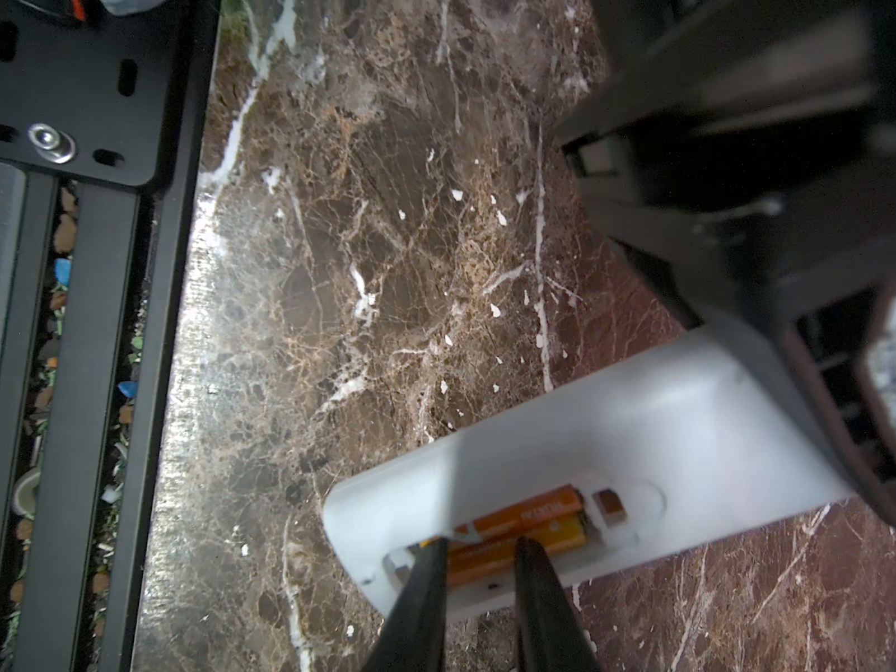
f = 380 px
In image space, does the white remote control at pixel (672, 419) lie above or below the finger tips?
above
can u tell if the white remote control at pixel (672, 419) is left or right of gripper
right
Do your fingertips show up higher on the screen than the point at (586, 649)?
yes
